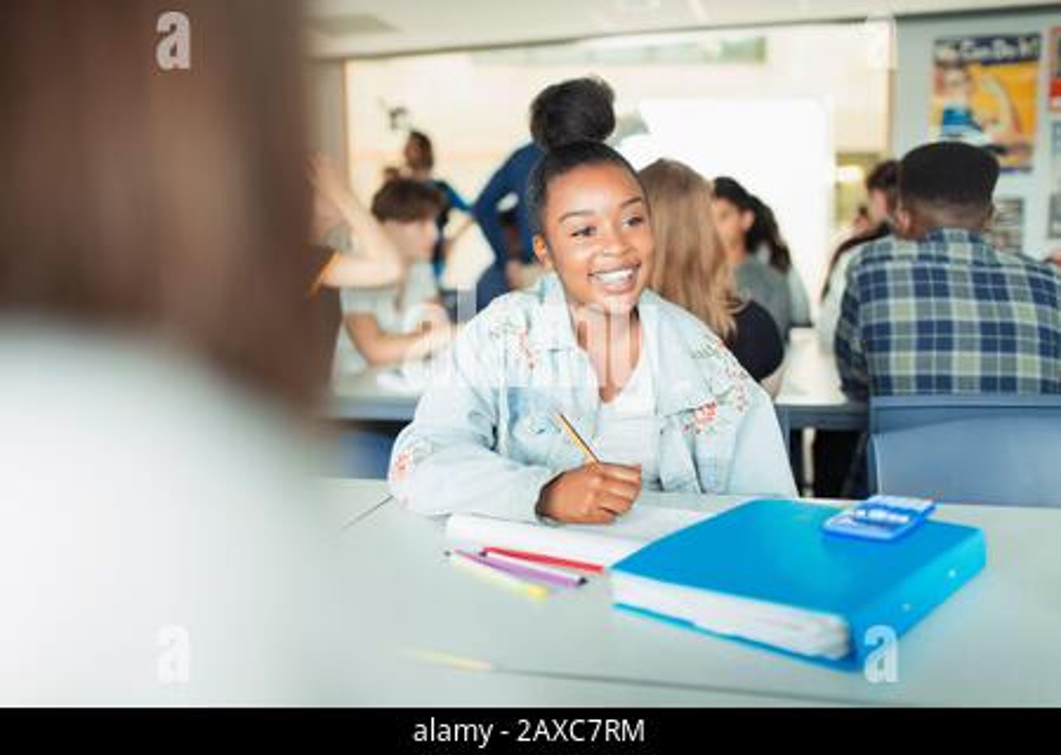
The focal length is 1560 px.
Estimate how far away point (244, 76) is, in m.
0.89
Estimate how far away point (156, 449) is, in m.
0.93
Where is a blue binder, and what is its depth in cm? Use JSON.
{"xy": [814, 567], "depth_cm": 133.8}
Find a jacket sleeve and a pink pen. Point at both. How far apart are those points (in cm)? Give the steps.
Jacket sleeve: pixel (463, 442), depth ≈ 170.8 cm
Pink pen: pixel (522, 572), depth ≈ 146.8 cm
Difference across the image ≈ 13.0 cm
Depth difference = 170.8 - 146.8 = 24.0 cm
Total distance = √(difference across the image² + depth difference²) = √(13.0² + 24.0²) = 27.3 cm
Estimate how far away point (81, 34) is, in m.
0.88
